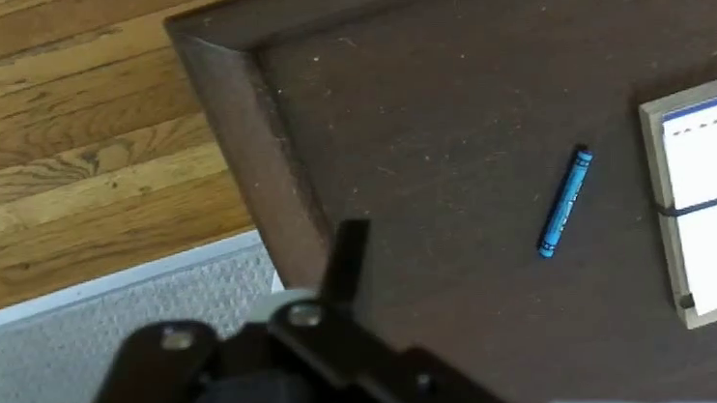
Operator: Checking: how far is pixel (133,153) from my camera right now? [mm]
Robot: 1148 mm
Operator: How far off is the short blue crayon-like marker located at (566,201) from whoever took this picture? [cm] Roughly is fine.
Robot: 43 cm
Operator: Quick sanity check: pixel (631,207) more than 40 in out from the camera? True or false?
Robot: false
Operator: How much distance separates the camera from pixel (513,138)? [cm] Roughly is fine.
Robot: 41 cm
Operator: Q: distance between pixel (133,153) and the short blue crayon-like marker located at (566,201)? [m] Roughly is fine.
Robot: 0.87 m
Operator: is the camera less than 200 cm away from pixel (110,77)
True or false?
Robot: true
